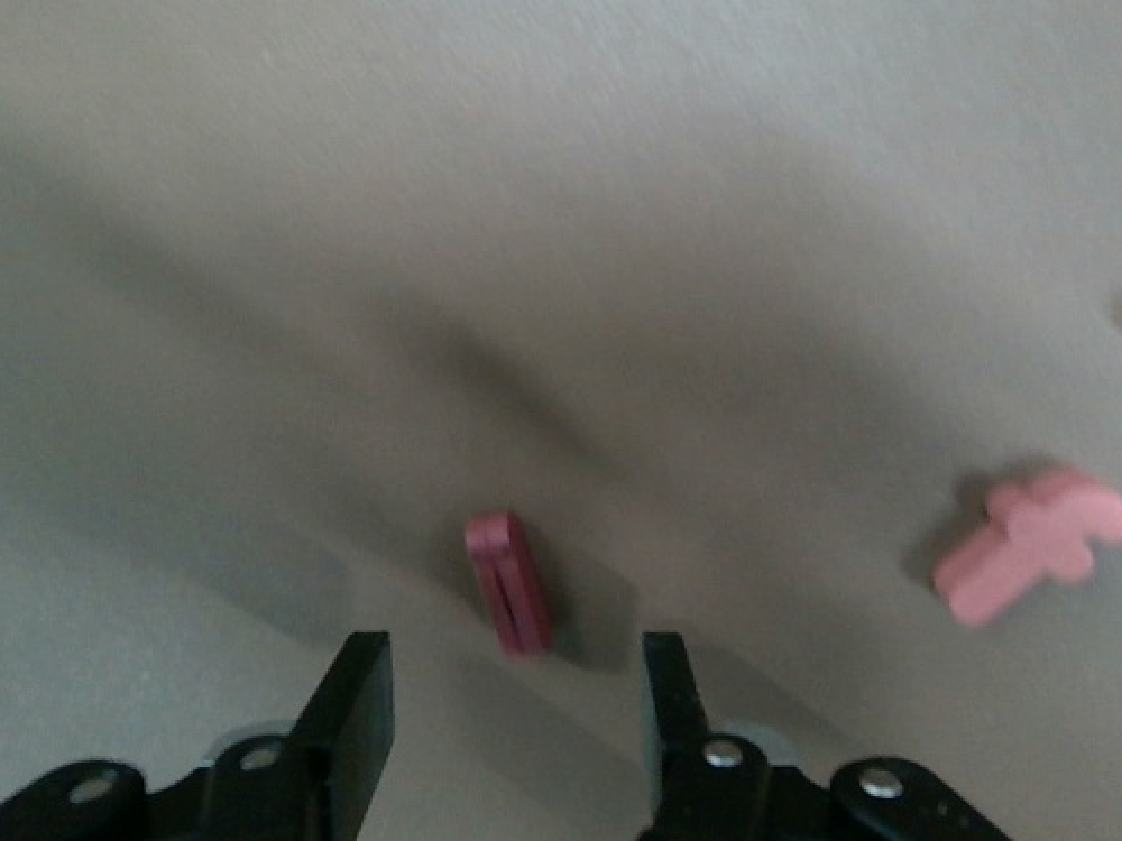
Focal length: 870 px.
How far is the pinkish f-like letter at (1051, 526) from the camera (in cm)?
14.2
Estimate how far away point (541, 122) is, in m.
0.139
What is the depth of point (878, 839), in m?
0.097
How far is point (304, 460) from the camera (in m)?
0.158
